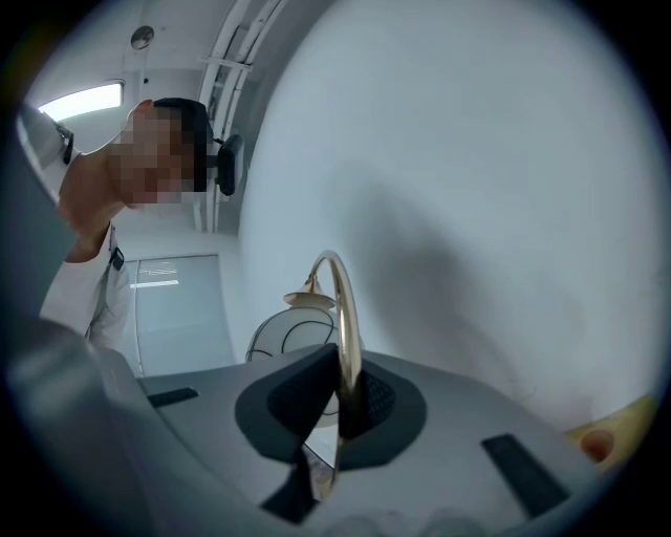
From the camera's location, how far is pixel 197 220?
1.62 m

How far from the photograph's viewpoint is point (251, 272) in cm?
129.8

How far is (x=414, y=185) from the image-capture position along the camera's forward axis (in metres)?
0.23

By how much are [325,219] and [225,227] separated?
2.31 metres

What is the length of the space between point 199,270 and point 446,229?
7.809ft

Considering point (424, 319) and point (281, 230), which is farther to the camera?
point (281, 230)

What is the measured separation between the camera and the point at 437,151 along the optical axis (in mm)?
187

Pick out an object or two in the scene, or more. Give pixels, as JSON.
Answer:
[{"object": "globe", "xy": [282, 337]}]

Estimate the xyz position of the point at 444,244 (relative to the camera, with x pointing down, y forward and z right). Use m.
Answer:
(-0.030, 0.205, 0.155)

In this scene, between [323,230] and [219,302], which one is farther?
[219,302]

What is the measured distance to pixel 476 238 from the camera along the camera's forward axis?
169 mm

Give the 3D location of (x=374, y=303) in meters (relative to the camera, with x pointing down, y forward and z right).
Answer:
(0.077, 0.314, 0.076)

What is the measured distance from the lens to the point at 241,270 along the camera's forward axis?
1.86 meters

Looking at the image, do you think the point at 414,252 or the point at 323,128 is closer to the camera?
the point at 414,252

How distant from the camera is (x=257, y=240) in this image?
104.1cm

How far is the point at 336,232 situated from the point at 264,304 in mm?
871

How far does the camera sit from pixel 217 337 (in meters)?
1.47

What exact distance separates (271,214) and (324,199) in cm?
48.3
